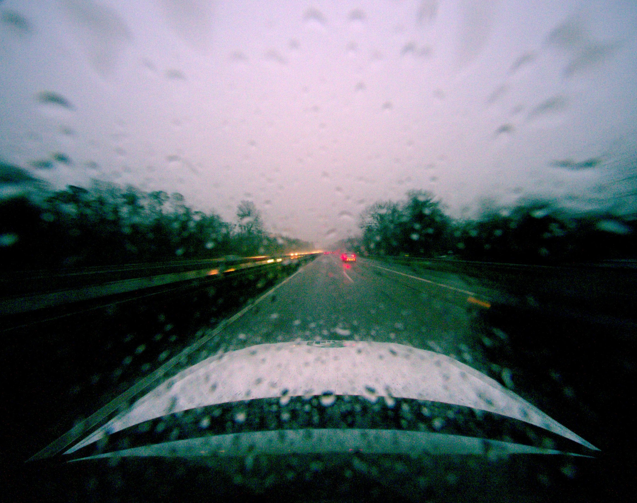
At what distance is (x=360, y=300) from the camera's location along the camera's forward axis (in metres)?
7.20

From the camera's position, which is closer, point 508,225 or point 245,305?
point 245,305

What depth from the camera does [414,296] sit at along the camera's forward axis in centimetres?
799

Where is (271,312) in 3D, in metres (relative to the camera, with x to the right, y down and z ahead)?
(-1.30, 1.55, 5.99)

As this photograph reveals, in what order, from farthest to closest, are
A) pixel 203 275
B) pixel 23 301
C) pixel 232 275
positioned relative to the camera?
pixel 232 275 > pixel 203 275 > pixel 23 301

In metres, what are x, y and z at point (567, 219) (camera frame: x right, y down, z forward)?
(18.60, -2.31, 18.14)

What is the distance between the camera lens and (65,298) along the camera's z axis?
324 cm

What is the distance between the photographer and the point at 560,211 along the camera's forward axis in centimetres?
1881

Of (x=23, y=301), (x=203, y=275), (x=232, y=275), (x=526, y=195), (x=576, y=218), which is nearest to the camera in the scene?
(x=23, y=301)

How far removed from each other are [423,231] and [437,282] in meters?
53.1

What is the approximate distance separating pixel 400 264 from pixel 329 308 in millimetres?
26096

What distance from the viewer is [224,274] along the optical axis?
30.0ft

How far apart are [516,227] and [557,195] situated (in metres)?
3.43

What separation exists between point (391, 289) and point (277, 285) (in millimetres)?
4942

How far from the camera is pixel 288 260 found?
24.4 metres

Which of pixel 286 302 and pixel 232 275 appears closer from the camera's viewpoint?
pixel 286 302

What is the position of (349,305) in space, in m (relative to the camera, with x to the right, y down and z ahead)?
(0.76, 1.56, 6.82)

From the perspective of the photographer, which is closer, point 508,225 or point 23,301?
point 23,301

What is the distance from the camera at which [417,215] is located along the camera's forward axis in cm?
5758

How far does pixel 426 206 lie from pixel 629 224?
46.8m

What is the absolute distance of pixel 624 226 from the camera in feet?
44.9

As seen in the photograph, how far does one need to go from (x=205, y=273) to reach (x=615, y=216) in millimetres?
22007

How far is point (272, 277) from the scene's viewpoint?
44.6 feet
